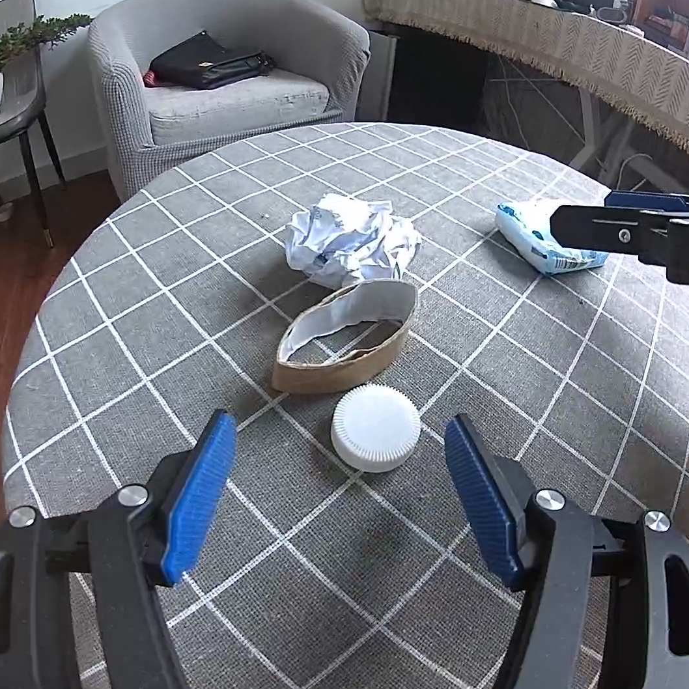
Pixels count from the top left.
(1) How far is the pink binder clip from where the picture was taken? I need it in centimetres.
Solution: not found
(2) Find the round grey checked table and give the pixel.
Solution: <429, 579>
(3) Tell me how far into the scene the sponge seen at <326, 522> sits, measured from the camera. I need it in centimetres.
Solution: no sponge visible
(4) Where in the image do you see the white lid, and how far from the camera (in centimetres)?
Solution: <375, 428>, 13.1 cm
